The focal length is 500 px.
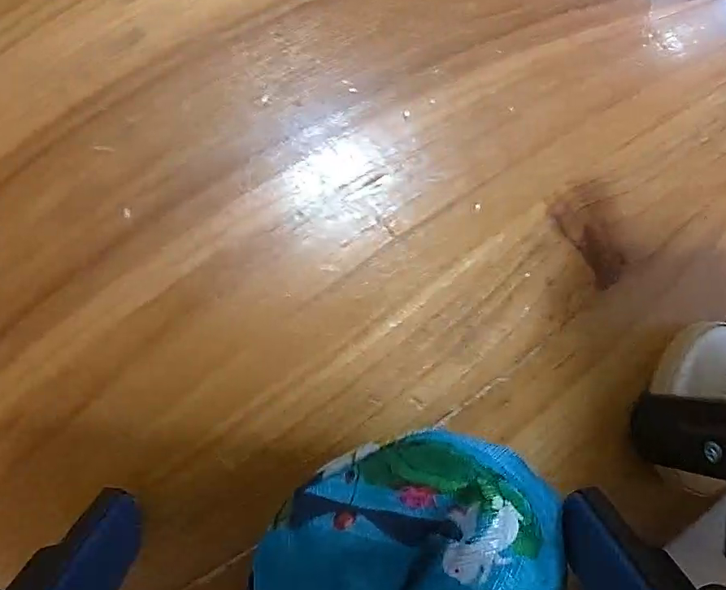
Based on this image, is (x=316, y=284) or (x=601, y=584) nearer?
(x=601, y=584)

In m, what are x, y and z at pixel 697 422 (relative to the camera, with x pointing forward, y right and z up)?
(0.149, 0.123, -0.043)

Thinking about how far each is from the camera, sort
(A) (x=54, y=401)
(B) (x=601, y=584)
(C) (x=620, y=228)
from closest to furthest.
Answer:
(B) (x=601, y=584) → (A) (x=54, y=401) → (C) (x=620, y=228)

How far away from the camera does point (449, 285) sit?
0.19 m

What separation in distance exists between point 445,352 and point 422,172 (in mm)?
72

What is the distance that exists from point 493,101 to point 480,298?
0.09m

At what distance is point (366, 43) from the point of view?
200 mm

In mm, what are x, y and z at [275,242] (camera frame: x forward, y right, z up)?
(180, -32, 19)

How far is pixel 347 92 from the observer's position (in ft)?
0.63

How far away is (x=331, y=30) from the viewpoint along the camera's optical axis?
0.20m

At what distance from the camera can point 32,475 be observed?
0.15m

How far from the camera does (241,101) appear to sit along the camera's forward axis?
184 mm

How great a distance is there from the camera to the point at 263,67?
18.8 centimetres

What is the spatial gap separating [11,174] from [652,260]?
0.29m

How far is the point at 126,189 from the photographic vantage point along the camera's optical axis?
172 millimetres

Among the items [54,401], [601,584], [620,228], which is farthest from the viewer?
[620,228]

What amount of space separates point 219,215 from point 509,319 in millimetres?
119

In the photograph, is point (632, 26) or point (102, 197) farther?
point (632, 26)

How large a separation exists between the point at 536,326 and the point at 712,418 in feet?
0.27

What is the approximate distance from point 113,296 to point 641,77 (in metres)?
0.29

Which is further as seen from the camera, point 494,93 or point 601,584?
point 494,93

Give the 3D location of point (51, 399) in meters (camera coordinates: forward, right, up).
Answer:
(0.155, -0.114, -0.036)

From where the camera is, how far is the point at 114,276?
16.7cm
